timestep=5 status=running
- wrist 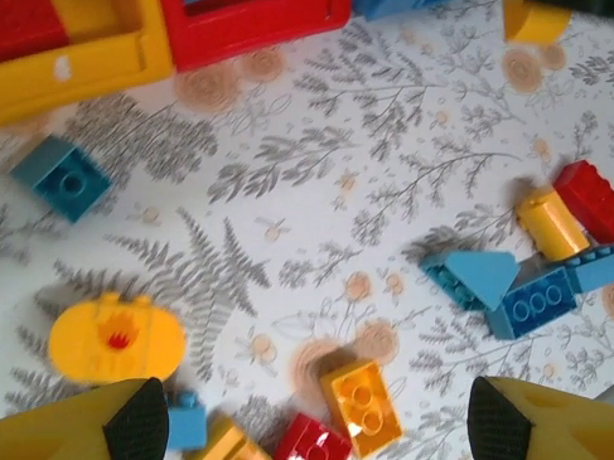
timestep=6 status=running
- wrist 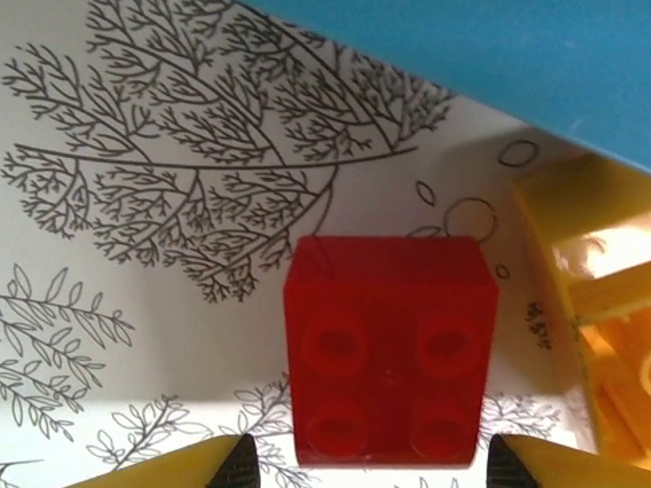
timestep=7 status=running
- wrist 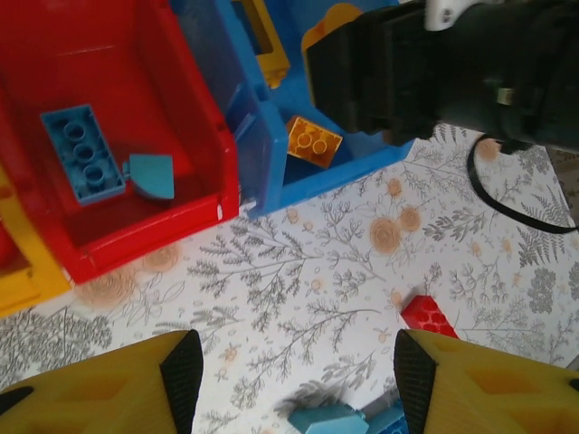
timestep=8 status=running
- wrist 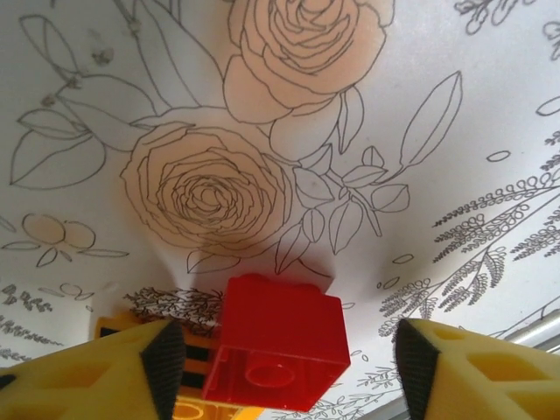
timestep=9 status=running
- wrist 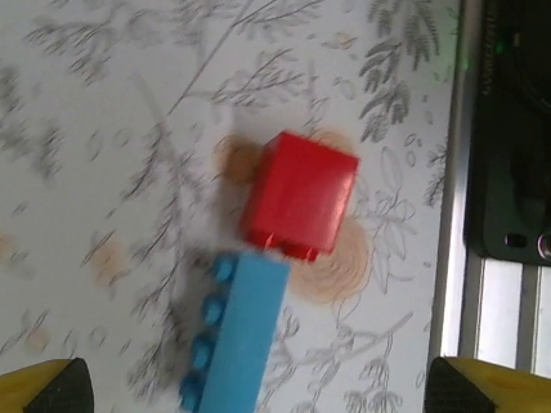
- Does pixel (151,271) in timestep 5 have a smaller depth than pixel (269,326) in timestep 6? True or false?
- False
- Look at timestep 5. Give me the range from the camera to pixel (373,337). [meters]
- Around 0.318 m
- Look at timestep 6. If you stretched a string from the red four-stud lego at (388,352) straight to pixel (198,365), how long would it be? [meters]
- Around 0.044 m
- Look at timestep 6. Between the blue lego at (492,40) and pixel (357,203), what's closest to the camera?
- The blue lego at (492,40)
